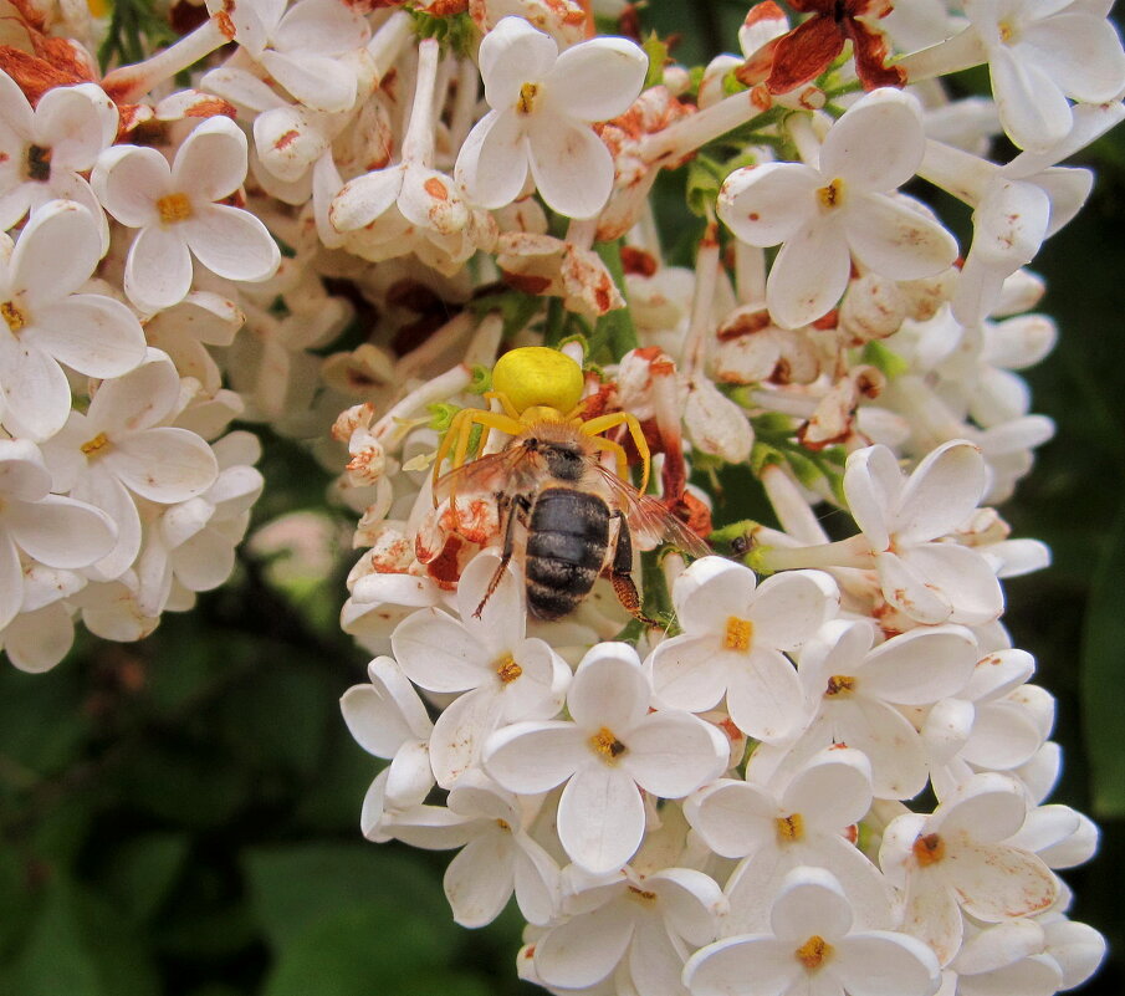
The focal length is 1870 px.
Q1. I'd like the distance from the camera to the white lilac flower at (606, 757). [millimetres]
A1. About 138 millimetres

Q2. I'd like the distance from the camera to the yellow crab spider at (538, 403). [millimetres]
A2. About 150 millimetres

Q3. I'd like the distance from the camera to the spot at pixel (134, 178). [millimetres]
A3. About 147 millimetres

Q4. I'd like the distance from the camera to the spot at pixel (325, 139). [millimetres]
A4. About 155 millimetres

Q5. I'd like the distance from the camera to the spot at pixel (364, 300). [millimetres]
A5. About 177 millimetres

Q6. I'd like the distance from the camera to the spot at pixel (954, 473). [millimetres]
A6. About 147 millimetres

